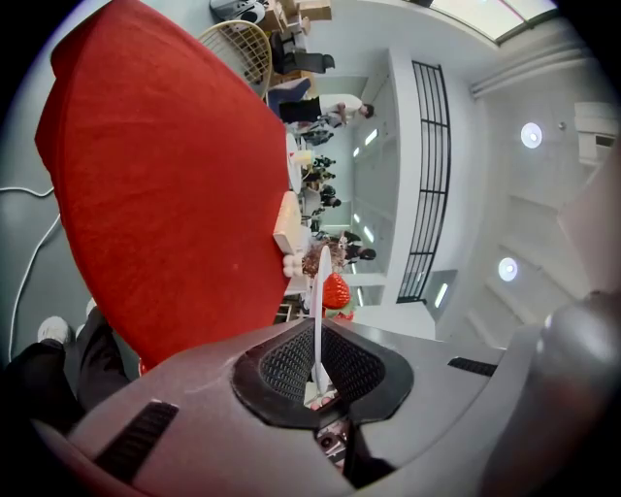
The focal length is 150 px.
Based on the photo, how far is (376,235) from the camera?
12.902 feet

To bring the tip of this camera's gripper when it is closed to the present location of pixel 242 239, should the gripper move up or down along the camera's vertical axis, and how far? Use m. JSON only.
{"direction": "up", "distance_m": 0.071}

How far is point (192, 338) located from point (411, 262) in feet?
13.748

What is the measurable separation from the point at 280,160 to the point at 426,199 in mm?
3464

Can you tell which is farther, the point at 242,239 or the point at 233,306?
the point at 242,239

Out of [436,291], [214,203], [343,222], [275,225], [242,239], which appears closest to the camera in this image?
[214,203]

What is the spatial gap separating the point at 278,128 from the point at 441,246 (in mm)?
4306

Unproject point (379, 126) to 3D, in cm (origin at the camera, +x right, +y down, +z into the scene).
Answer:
(176.8, -321.3, 304.8)

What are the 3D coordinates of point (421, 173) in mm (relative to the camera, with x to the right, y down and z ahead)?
(2263, -1553, 2466)

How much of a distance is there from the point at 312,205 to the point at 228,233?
215.7cm

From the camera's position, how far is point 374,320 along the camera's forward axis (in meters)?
3.376

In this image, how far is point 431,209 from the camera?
2743mm

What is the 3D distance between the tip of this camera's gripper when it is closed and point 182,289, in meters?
0.186

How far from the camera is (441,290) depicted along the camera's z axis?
3.703 metres

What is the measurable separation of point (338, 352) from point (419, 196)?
362.5cm

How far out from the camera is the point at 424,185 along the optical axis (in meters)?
2.564

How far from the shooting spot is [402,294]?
12.478 ft

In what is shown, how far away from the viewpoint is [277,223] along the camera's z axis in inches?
19.28

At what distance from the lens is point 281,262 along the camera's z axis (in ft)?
1.848

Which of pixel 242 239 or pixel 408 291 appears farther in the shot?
pixel 408 291

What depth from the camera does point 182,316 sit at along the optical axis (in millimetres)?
147

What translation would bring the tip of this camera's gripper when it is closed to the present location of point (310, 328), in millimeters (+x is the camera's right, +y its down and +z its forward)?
(-10, 2, -17)

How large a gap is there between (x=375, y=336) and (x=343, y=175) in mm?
6014

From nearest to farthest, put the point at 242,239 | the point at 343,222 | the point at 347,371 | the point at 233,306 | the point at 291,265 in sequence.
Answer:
the point at 347,371 → the point at 233,306 → the point at 242,239 → the point at 291,265 → the point at 343,222

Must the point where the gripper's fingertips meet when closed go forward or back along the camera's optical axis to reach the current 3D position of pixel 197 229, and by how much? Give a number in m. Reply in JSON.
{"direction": "forward", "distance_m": 0.071}

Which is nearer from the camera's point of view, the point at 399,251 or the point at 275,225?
the point at 275,225

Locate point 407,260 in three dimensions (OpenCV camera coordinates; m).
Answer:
(2.250, 0.318, 3.171)
